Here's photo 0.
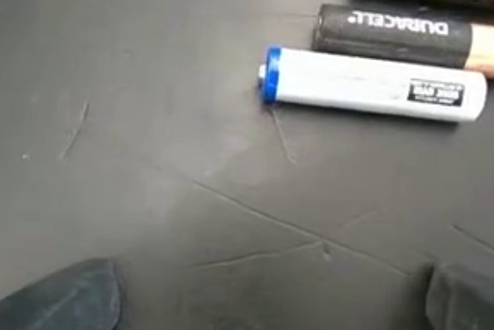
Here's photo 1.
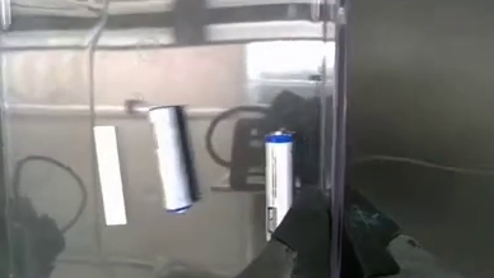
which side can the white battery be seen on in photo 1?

Left.

